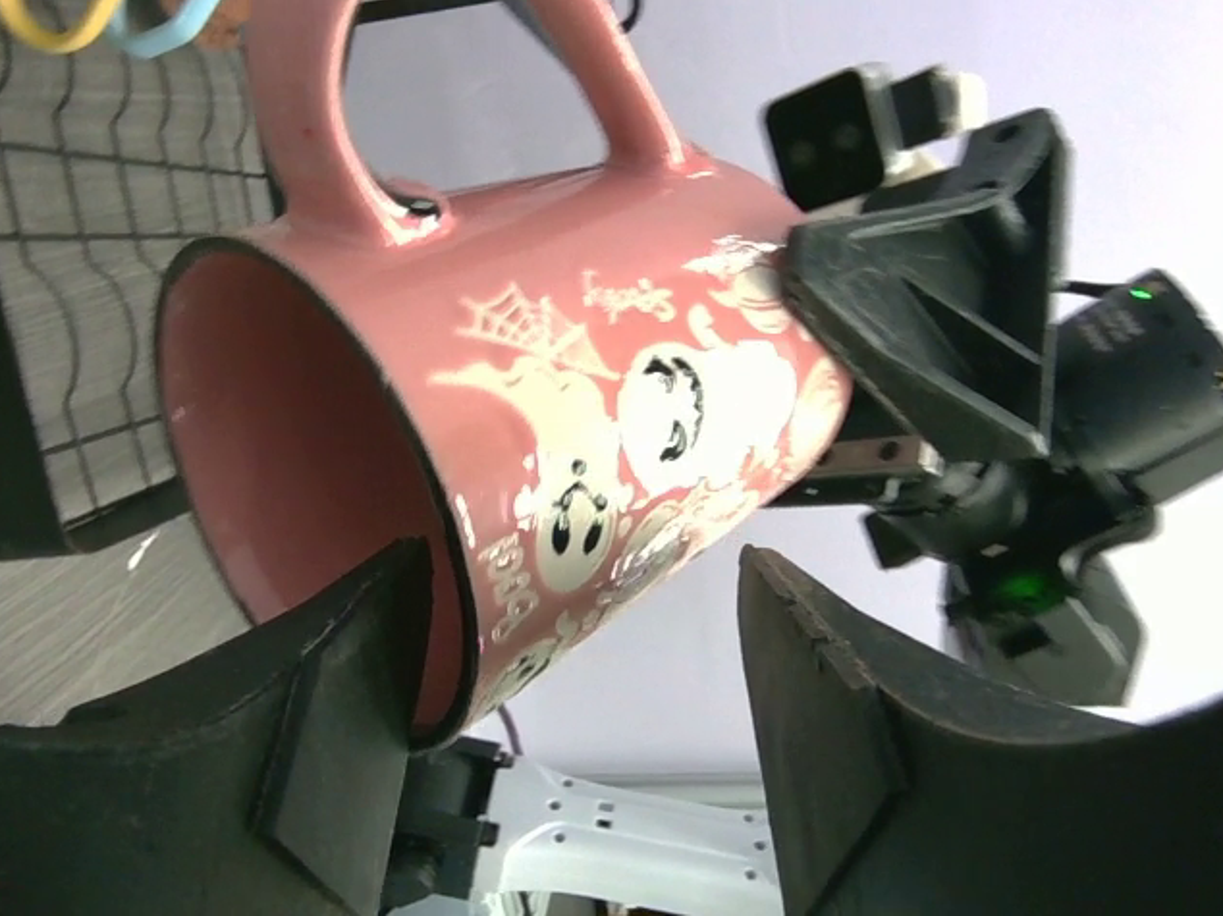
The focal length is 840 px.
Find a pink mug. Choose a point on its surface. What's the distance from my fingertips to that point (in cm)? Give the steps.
Where the fingertips would meet: at (581, 558), depth: about 14.9 cm
Pink mug: at (502, 371), depth: about 12.0 cm
Forward = object depth - fingertip depth = 12.0 - 14.9 = -2.9 cm
Right of the fingertips: about -1.1 cm
Down from the fingertips: about -3.0 cm
Distance = sqrt(forward^2 + right^2 + down^2) = sqrt((-2.9)^2 + (-1.1)^2 + (-3.0)^2) = 4.3 cm
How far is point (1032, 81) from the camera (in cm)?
57.7
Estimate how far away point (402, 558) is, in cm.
13.0
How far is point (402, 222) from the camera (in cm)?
13.0
